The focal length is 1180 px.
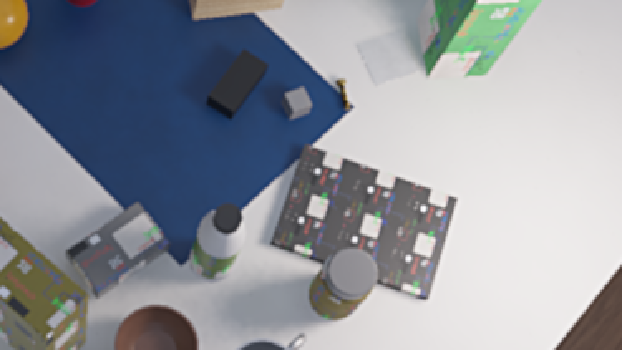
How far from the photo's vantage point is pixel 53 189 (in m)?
1.362

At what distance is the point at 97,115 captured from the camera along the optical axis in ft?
4.613

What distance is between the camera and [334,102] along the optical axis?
1472 mm

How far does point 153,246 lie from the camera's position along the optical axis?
133.3 centimetres

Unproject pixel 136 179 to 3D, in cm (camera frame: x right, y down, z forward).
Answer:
(-20.5, 0.5, 138.6)

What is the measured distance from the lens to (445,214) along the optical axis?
143.0cm

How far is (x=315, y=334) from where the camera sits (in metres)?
1.360

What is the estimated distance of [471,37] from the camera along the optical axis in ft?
4.639

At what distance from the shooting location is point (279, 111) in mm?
1453
